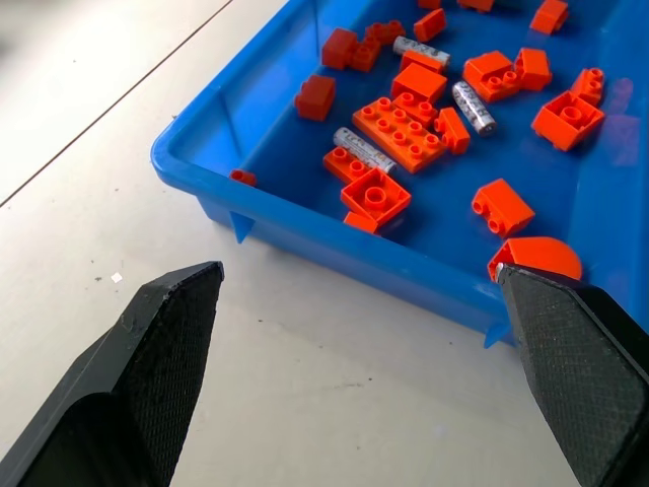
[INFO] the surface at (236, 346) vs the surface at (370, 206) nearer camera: The surface at (236, 346).
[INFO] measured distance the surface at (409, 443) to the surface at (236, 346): 94 millimetres.
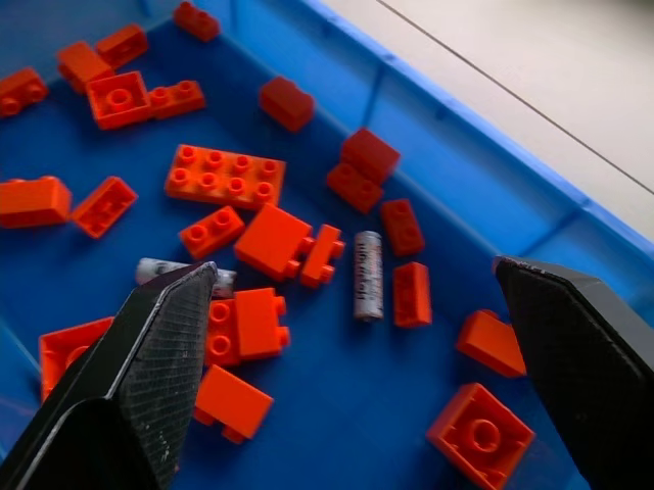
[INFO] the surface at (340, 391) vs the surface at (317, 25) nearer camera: The surface at (340, 391).
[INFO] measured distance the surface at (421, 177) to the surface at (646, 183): 154 millimetres.
